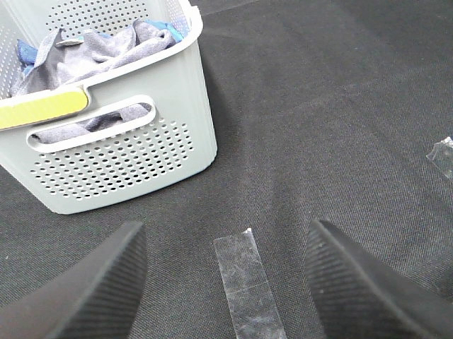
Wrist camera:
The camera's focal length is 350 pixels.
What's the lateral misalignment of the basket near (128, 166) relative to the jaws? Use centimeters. left: 10.5 cm
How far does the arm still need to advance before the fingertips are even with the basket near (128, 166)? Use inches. approximately 10.3 in
